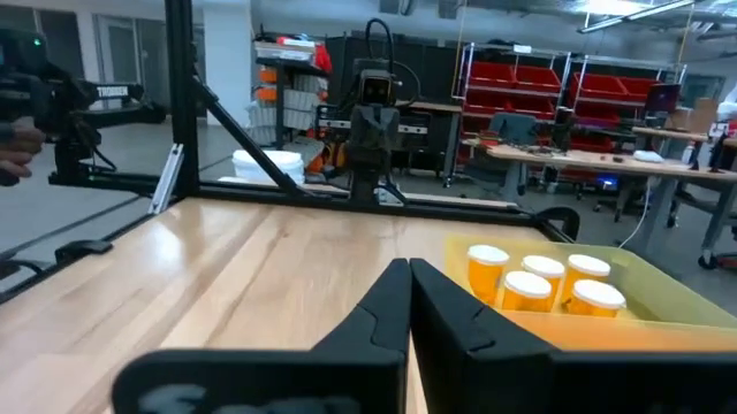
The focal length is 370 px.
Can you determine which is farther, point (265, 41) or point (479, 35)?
point (479, 35)

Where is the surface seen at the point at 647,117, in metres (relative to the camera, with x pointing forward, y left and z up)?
(4.031, -3.048, 1.003)

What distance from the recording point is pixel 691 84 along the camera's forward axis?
4304 mm

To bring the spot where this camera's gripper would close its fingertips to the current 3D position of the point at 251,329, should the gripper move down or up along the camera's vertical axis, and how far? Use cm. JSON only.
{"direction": "down", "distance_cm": 10.4}

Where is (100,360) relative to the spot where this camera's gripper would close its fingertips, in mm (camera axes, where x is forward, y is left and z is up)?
(206, 242, -112)

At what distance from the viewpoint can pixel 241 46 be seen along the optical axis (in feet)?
16.053

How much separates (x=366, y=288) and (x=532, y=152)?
97.89 inches

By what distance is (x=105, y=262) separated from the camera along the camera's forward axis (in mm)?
474

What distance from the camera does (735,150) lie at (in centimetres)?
263.3

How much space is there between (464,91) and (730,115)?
248.9 centimetres

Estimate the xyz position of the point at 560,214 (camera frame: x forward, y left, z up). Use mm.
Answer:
(758, -390, -11)

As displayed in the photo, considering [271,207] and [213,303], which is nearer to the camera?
[213,303]

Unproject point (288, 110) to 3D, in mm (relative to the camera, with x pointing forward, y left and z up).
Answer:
(2762, 607, 732)

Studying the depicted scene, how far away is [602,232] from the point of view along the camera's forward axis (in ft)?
11.446

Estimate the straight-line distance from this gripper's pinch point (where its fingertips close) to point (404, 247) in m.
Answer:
0.506

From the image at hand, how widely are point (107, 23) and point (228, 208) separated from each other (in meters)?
5.497

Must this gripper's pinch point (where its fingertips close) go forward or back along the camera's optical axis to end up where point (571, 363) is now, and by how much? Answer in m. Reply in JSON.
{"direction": "back", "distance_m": 0.075}

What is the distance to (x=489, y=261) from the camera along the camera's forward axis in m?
0.431

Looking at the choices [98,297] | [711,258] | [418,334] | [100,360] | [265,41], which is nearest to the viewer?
[418,334]

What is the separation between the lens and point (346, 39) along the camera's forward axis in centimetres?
435.5

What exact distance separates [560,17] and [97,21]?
586.4cm

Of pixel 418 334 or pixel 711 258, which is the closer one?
pixel 418 334

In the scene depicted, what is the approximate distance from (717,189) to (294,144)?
126.35 inches

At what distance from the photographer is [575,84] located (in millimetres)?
4529

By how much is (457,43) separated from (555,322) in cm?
503.7

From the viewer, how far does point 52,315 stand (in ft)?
1.204

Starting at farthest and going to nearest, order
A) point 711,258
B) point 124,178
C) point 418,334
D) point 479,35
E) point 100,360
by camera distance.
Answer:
point 479,35 > point 711,258 > point 124,178 > point 100,360 > point 418,334
